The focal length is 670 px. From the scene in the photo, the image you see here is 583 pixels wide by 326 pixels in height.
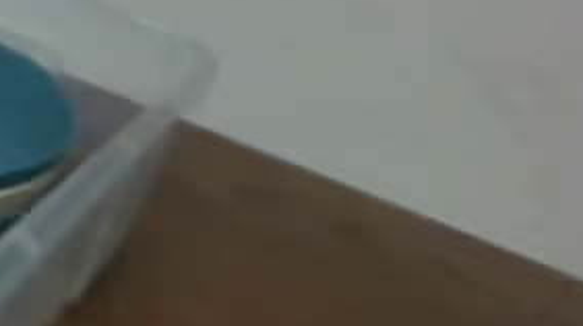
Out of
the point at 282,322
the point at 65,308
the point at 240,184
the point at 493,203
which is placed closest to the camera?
the point at 65,308

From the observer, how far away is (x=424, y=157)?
625mm

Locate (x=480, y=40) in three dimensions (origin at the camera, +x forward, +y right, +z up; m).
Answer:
(0.579, 0.146, 0.098)

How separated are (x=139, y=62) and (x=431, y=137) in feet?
0.870

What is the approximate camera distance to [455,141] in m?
0.617

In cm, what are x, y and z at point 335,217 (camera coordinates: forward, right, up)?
(58.0, 3.5, -4.6)

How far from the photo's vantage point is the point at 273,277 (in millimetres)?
461

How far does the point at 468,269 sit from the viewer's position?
59.3cm

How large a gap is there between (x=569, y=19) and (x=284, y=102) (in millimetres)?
228

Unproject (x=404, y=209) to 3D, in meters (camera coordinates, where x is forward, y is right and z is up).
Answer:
(0.648, 0.100, -0.043)

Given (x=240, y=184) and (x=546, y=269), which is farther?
(x=546, y=269)

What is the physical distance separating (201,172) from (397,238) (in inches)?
6.88

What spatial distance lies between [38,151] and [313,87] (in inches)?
12.21

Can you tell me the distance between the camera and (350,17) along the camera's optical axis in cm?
57.4

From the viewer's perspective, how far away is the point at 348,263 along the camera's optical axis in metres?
0.520

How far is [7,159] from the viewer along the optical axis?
34.9 centimetres

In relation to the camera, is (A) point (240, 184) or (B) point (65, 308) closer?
(B) point (65, 308)

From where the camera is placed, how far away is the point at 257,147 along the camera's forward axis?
0.629 m

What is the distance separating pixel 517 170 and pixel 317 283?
0.796 feet

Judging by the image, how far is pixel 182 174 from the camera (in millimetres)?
538

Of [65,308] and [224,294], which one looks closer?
[65,308]

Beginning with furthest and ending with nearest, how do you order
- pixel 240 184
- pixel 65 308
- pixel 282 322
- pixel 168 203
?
pixel 240 184 → pixel 168 203 → pixel 282 322 → pixel 65 308

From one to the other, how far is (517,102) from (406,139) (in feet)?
0.301
